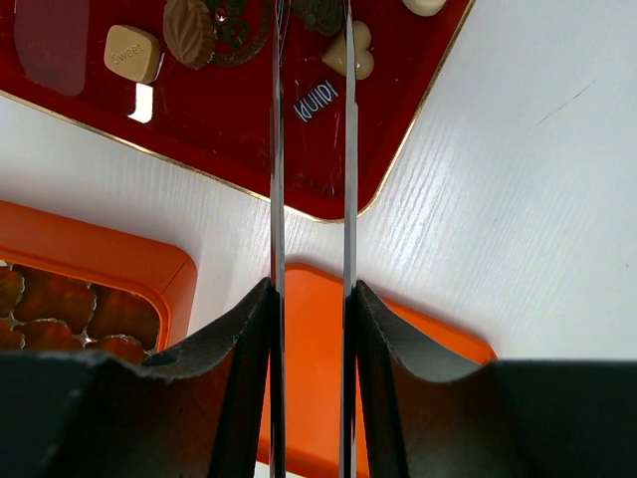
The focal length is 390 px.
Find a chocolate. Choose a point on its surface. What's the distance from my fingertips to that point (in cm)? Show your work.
Where the fingertips would meet: pixel (312, 285), depth: about 14.9 cm
Chocolate: pixel (189, 25), depth: about 19.9 cm
Ahead = object depth - fingertip depth = 19.9 - 14.9 = 5.0 cm
Right of the fingertips: about -6.4 cm
Down from the fingertips: about -12.8 cm
Total distance = sqrt(ahead^2 + right^2 + down^2) = sqrt(5.0^2 + (-6.4)^2 + (-12.8)^2) = 15.2 cm
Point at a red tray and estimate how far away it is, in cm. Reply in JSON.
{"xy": [209, 124], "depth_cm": 23.2}
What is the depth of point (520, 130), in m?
0.233
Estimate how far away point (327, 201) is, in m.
0.245
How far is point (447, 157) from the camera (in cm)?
24.0
